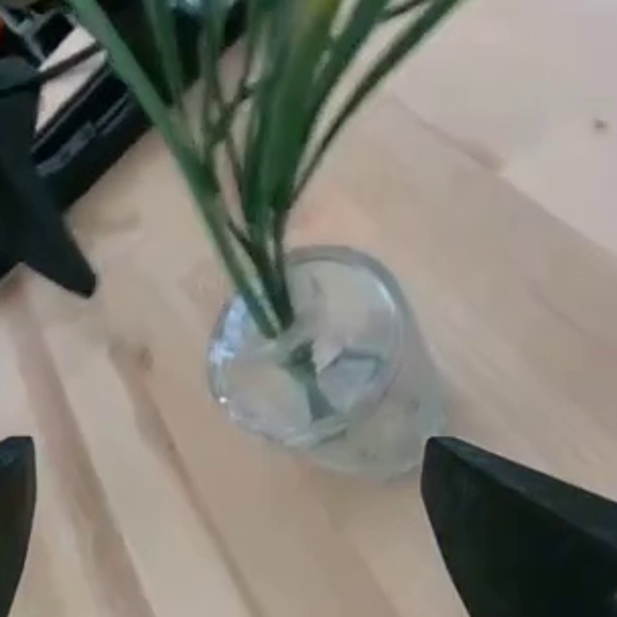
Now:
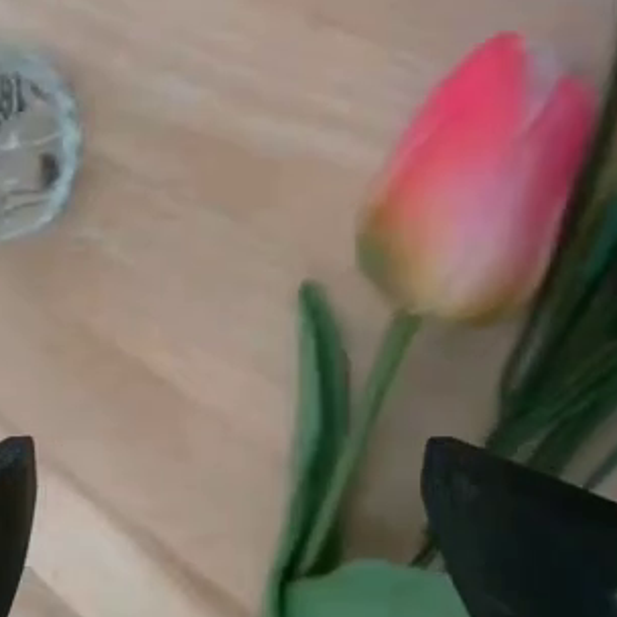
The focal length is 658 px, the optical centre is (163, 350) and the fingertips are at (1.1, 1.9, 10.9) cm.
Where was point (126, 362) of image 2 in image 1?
[386, 610]
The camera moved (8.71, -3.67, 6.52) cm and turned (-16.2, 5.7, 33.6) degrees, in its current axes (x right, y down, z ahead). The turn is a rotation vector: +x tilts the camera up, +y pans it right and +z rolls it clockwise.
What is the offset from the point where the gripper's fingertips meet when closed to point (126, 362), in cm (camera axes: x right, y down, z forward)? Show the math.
In image 1: (386, 610)
Lens distortion: small
Without the rotation = (386, 610) rotated by (16.2, -5.7, -33.6) degrees = (358, 283)
Shift in x = 358 - 126 = 232 px
Pixels from centre = 358 - 163 = 195 px
Depth = (focal length * move right - pixels from centre * move ahead) / shift = (658 * 8.71 - 195 * 6.52) / 232 = (5731.18 - 1271.4) / 232 = 4459.78 / 232 = 19.2 cm
Right of the camera = (x - centre x) * depth / focal length = (126 - 163) * 19.2 / 658 = -1.1 cm
Down from the camera = (y - centre y) * depth / focal length = (362 - 350) * 19.2 / 658 = 0.4 cm
From the fingertips = (right, down, depth) - fingertips = (-1.1, 0.4, 19.2) - (1.1, 1.9, 10.9) = (-2.2, -1.5, 8.3) cm
Between the fingers? no
